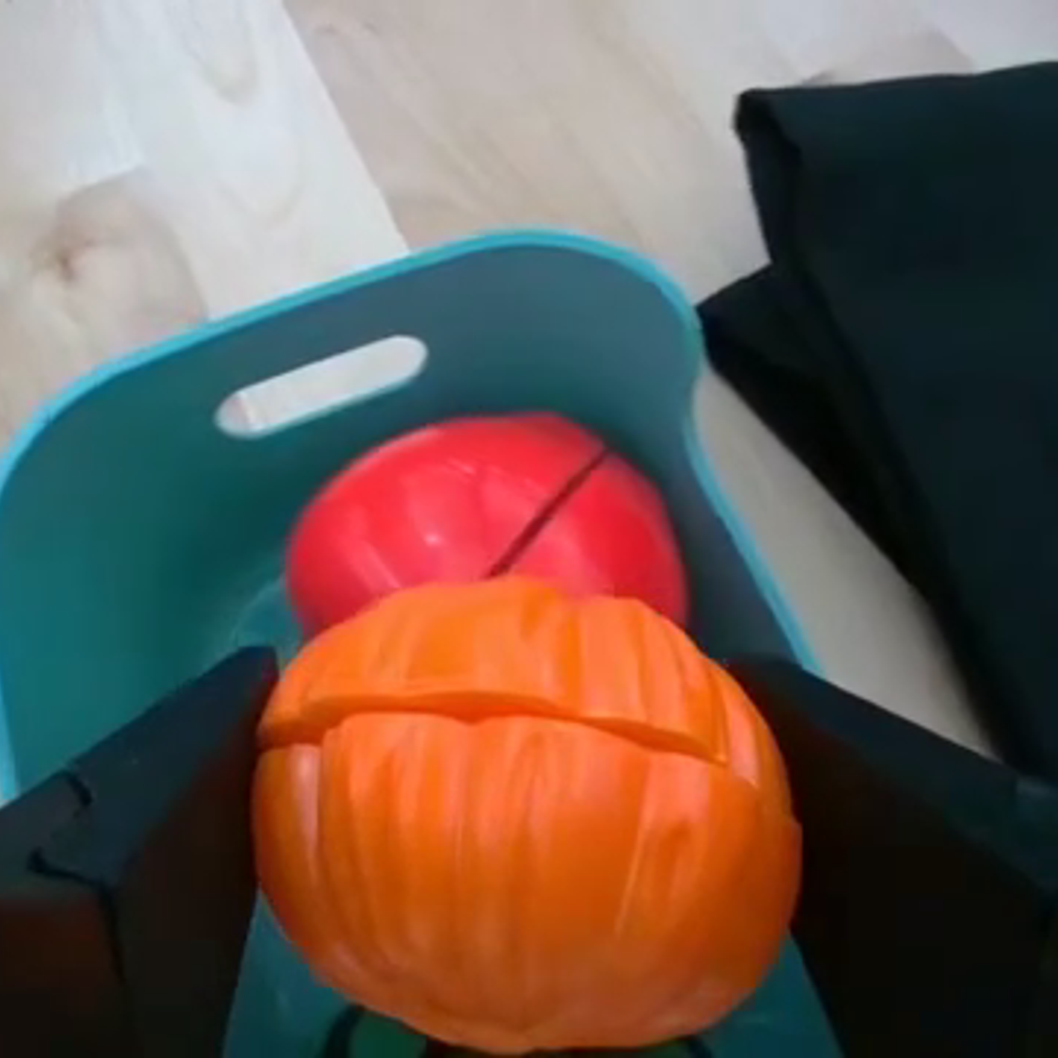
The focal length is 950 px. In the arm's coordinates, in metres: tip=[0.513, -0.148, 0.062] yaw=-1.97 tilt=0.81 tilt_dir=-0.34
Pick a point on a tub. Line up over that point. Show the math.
Tub: at (121, 530)
Going straight down, the gripper lands at: (521, 704)
Offset right in the image ~ -0.058 m
Offset up in the image ~ 0.033 m
Image right, in the arm's axes = (cos(yaw), sin(yaw)) = (cos(-1.97), sin(-1.97)) = (-0.389, -0.921)
Image up, in the arm's axes = (-sin(yaw), cos(yaw)) = (0.921, -0.389)
Move = offset right * image right + offset up * image up = -0.058 * (-0.389, -0.921) + 0.033 * (0.921, -0.389) = (0.053, 0.041) m
Target = tip + move = (0.513, -0.148) + (0.053, 0.041) = (0.566, -0.107) m
Length of the move = sqrt(0.053**2 + 0.041**2) = 0.067 m
Already lined up (within 0.02 m)? 0.067 >= 0.02, so no
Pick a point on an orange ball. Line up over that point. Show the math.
Orange ball: at (521, 809)
Going straight down, the gripper lands at: (521, 704)
Offset right in the image ~ -0.001 m
Offset up in the image ~ -0.018 m
Image right, in the arm's axes = (cos(yaw), sin(yaw)) = (cos(-1.97), sin(-1.97)) = (-0.389, -0.921)
Image up, in the arm's axes = (-sin(yaw), cos(yaw)) = (0.921, -0.389)
Move = offset right * image right + offset up * image up = -0.001 * (-0.389, -0.921) + (-0.018) * (0.921, -0.389) = (-0.016, 0.008) m
Target = tip + move = (0.513, -0.148) + (-0.016, 0.008) = (0.497, -0.140) m
Length of the move = sqrt((-0.016)**2 + 0.008**2) = 0.018 m
Already lined up (within 0.02 m)? 0.018 < 0.02, so yes
